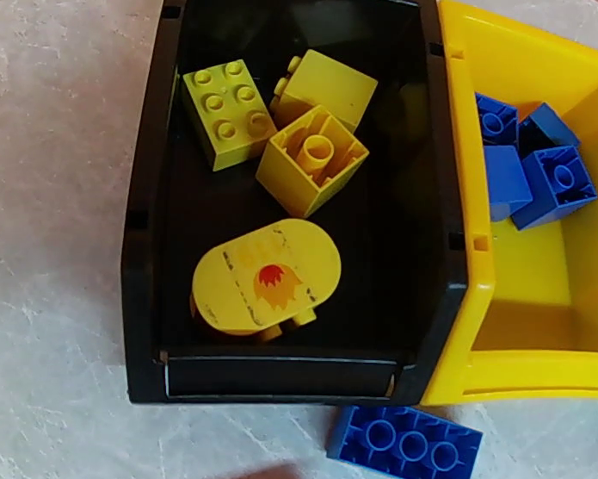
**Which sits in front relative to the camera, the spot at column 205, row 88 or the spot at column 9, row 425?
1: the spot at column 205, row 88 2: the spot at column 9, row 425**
2: the spot at column 9, row 425

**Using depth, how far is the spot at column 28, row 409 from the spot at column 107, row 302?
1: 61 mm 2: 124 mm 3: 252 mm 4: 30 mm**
1: 61 mm

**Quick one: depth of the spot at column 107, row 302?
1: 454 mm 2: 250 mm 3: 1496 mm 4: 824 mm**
2: 250 mm

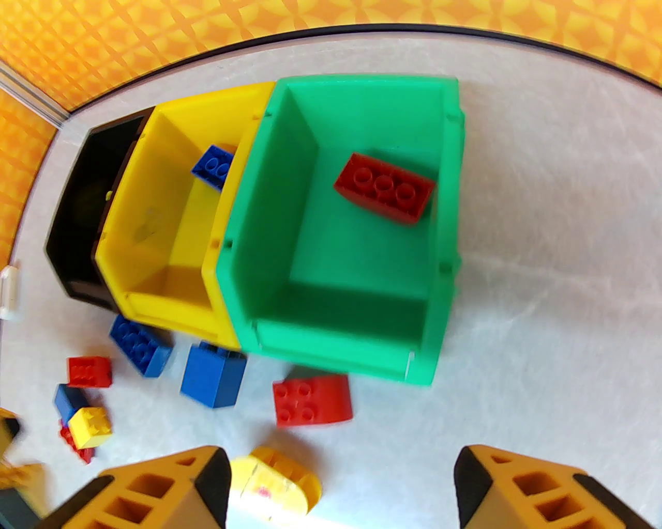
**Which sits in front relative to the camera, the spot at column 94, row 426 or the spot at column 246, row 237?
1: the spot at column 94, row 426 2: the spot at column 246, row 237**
2: the spot at column 246, row 237

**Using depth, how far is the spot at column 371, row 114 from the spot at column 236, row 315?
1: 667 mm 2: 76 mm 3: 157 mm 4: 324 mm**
3: 157 mm

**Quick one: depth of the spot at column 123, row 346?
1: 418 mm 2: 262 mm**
2: 262 mm

